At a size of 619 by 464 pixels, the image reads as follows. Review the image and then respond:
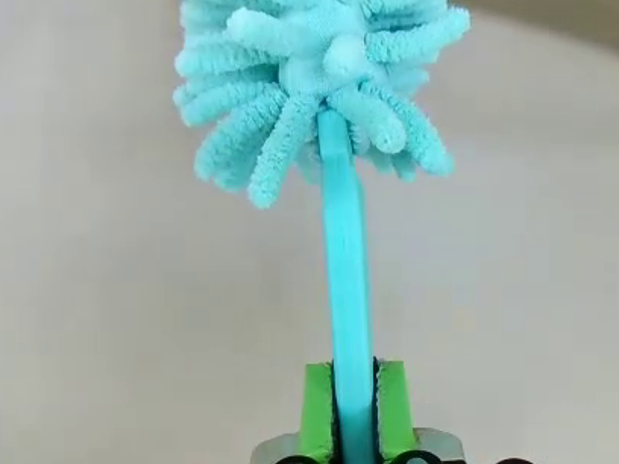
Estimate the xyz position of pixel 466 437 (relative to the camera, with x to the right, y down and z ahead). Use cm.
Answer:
(12.1, 16.0, 39.7)

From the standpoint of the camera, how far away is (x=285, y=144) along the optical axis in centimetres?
13.0

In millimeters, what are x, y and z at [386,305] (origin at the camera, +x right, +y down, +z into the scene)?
(54, 52, 382)

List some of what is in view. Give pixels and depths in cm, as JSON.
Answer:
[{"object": "teal duster", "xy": [317, 31], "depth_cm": 12.1}]

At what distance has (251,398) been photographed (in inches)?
15.17

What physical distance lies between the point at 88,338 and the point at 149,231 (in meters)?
0.093

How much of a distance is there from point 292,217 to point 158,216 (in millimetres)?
92

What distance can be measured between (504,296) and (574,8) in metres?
0.229

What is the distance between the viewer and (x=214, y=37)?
0.426 ft

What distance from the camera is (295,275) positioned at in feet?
1.235

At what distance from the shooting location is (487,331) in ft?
1.272

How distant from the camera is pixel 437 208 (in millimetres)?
375

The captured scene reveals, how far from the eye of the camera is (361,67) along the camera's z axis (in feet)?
0.415

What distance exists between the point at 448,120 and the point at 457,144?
0.018 m

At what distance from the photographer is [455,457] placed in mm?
107

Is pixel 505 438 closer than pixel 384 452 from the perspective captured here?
No

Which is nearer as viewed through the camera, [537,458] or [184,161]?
[184,161]

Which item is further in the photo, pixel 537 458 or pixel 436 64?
pixel 537 458
